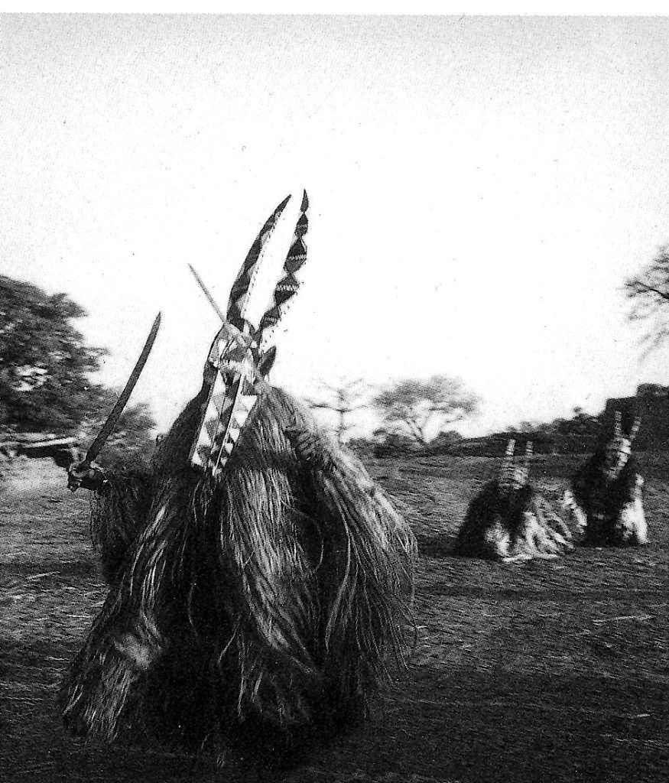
End to end, the striped headdress at pixel (244,349) spans about three feet.
The physical length of the curved sword comes to roughly two feet.
The camera is separated from the curved sword by twelve feet.
